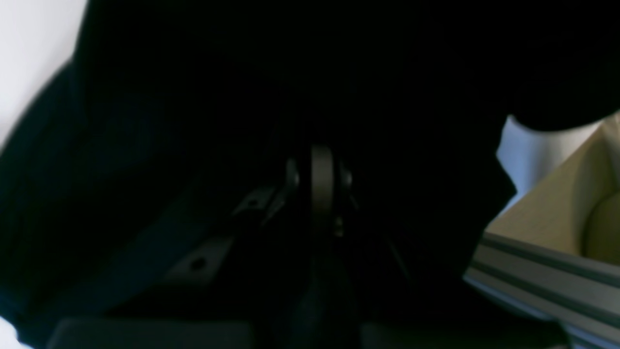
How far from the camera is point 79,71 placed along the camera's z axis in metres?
0.110

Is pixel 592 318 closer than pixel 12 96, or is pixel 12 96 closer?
pixel 12 96

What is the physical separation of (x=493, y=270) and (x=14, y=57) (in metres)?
0.345

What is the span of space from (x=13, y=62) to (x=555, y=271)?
35.5cm

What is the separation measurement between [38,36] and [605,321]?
35.0 centimetres

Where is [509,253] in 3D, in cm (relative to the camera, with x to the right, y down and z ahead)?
(17.9, 7.0, 24.1)

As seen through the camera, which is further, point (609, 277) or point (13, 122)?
point (609, 277)

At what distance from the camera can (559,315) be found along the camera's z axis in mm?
181

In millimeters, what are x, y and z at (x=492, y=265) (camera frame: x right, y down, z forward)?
(164, 81, 242)

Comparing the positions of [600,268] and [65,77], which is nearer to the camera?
[65,77]

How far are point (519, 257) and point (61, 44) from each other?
34.0cm

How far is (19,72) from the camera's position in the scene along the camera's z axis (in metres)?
0.109

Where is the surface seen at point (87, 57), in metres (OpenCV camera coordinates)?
(-0.097, -0.051, 0.111)

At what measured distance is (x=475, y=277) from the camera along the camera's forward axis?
24.5 cm

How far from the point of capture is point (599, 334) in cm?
16.4

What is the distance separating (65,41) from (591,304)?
33.9cm

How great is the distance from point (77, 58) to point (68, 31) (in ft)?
0.048

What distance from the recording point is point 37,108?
109mm

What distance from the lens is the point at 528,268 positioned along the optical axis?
219mm

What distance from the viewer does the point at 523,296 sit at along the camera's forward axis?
0.205 meters

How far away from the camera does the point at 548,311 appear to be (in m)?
0.187
